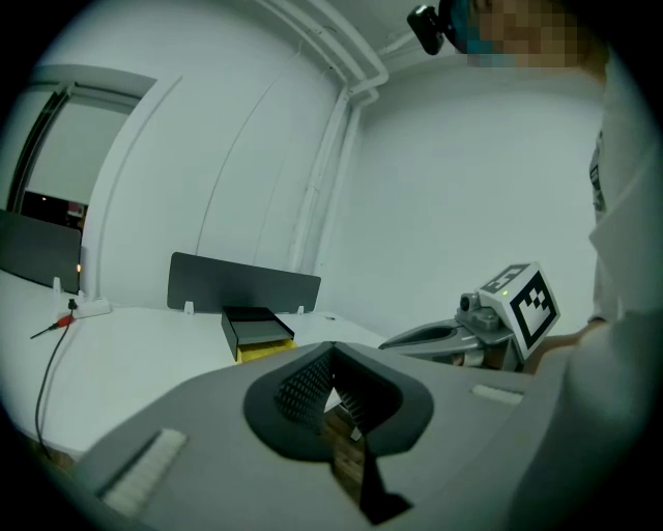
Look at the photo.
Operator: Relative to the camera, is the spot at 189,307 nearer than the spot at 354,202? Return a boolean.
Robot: True
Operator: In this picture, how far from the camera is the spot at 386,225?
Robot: 106.0 cm.
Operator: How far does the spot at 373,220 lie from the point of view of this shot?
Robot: 113.3 cm.
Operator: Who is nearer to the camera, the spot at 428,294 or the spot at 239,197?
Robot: The spot at 239,197.
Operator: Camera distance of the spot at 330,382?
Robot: 9.5 cm.
